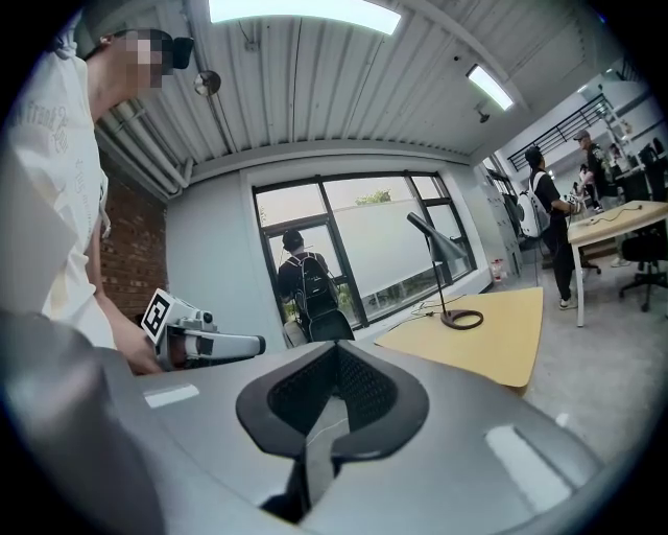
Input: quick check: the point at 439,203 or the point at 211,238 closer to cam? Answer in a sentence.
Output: It's the point at 211,238.
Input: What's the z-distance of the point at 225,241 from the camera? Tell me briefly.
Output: Estimated at 1.49 m.
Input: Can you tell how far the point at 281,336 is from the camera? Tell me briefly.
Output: About 1.44 m from the camera.
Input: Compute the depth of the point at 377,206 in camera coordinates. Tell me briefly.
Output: Looks like 2.36 m.
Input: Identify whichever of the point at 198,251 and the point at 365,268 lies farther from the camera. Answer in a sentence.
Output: It's the point at 365,268.
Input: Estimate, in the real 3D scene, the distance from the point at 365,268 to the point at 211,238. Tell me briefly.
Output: About 1.93 m apart.
